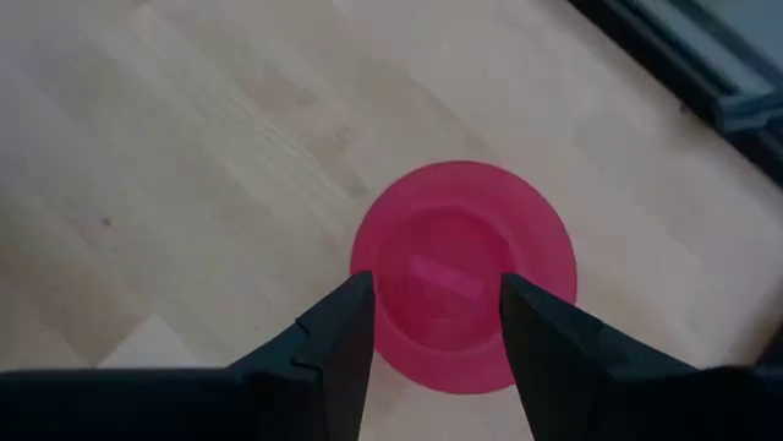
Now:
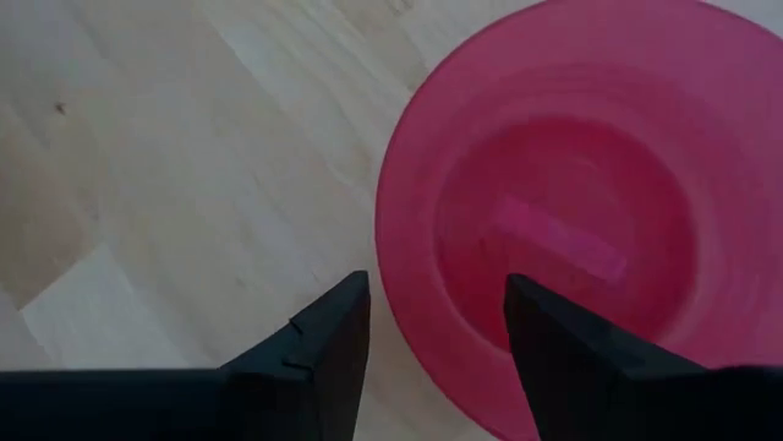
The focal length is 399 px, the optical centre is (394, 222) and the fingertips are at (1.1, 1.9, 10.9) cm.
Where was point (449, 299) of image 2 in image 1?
[388, 318]
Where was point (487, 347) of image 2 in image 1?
[417, 346]
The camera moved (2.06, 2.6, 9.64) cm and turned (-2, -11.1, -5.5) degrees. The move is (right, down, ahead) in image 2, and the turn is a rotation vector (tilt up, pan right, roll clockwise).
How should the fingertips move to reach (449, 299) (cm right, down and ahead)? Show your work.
Match in image 1: (388, 318)
Lens distortion: small
Corrected for the turn = (388, 318) rotated by (2, 11.1, 5.5) degrees = (457, 307)
Shift in x = 457 - 449 = 8 px, too small to triangulate
Depth by eye ≈ 13.2 cm
Right of the camera = (x - centre x) * depth / focal length = (449 - 394) * 13.2 / 399 = 1.8 cm
Down from the camera = (y - centre y) * depth / focal length = (299 - 222) * 13.2 / 399 = 2.5 cm
Offset = (right, down, depth) - fingertips = (1.8, 2.5, 13.2) - (1.1, 1.9, 10.9) = (0.7, 0.6, 2.3) cm
Between the fingers? no
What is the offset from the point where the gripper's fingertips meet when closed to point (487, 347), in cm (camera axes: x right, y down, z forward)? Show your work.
Match in image 1: (417, 346)
Lens distortion: small
Corrected for the turn = (417, 346) rotated by (2, 11.1, 5.5) degrees = (484, 339)
Shift in y = 339 - 347 = -8 px, too small to triangulate
Depth by eye ≈ 12.9 cm
Right of the camera = (x - centre x) * depth / focal length = (487 - 394) * 12.9 / 399 = 3.0 cm
Down from the camera = (y - centre y) * depth / focal length = (347 - 222) * 12.9 / 399 = 4.0 cm
Offset = (right, down, depth) - fingertips = (3.0, 4.0, 12.9) - (1.1, 1.9, 10.9) = (1.9, 2.1, 2.0) cm
Between the fingers? no
